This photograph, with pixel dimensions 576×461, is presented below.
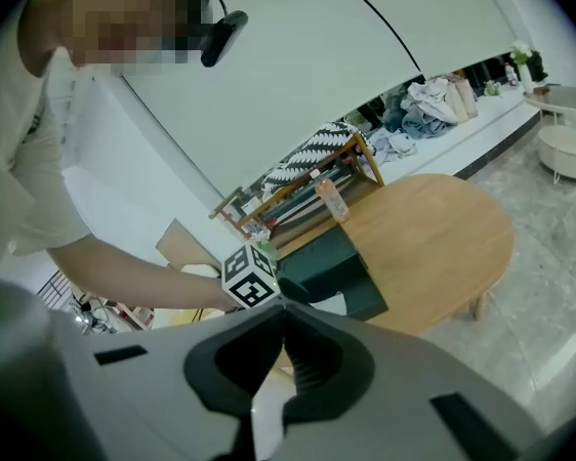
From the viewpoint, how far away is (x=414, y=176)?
47.2cm

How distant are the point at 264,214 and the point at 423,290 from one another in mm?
1265

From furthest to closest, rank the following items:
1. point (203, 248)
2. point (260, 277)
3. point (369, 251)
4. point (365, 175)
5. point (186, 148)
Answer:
point (203, 248)
point (186, 148)
point (365, 175)
point (369, 251)
point (260, 277)

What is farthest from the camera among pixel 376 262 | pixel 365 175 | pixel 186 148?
pixel 186 148

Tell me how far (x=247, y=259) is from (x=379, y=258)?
0.32m

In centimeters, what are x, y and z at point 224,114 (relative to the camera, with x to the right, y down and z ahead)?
(-43.4, -80.6, 88.3)

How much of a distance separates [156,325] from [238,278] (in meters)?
1.58

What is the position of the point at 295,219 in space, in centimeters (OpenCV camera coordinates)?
(4.8, -6.8, 96.7)

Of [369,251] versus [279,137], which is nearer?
[369,251]

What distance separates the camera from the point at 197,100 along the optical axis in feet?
2.73

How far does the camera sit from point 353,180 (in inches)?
32.29

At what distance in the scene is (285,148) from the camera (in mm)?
974

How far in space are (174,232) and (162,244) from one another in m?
0.33

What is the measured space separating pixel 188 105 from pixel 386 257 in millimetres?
1499

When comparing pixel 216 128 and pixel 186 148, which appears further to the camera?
pixel 186 148

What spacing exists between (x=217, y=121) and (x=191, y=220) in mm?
792

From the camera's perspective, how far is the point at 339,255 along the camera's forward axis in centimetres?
36.6

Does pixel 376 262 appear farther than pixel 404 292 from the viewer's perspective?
Yes

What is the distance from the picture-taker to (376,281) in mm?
322

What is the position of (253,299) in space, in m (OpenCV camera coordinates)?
(-0.054, 0.108, 0.227)

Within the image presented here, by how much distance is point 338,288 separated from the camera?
380 millimetres

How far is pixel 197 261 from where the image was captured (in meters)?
1.38

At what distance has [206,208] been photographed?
41.87 inches
